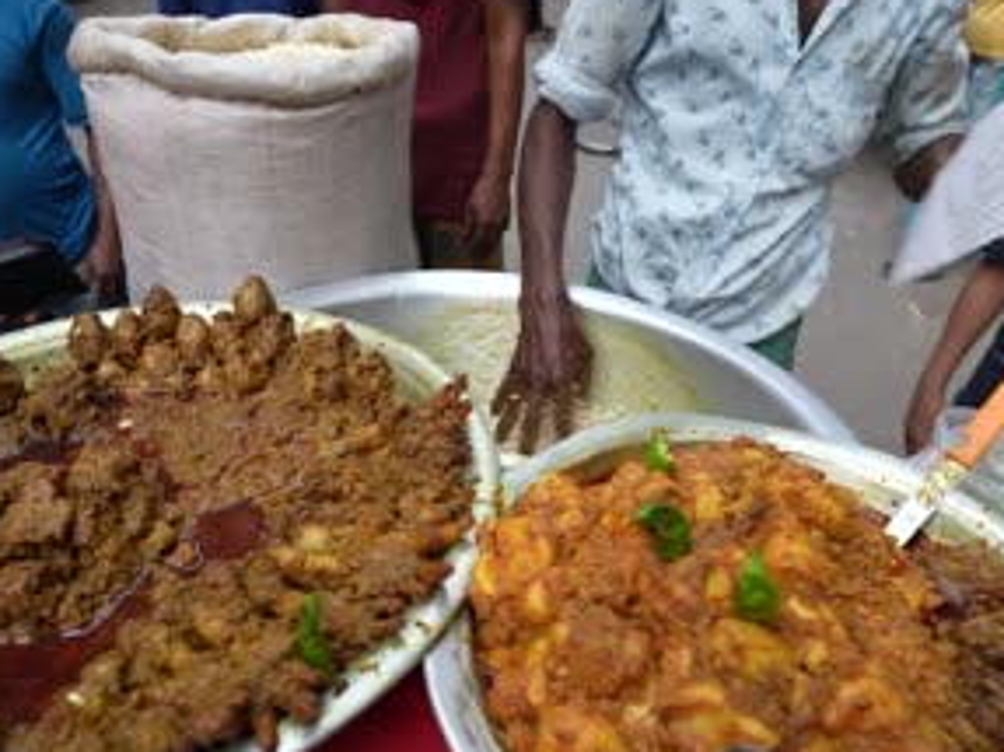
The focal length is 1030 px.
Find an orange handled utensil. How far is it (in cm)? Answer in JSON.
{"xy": [967, 452], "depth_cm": 80.5}
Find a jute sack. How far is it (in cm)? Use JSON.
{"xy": [253, 145], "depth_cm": 115.9}
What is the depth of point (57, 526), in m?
0.79
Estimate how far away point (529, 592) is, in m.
0.71
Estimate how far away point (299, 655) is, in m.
0.72
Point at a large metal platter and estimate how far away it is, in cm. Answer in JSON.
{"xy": [613, 334], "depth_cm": 115.6}
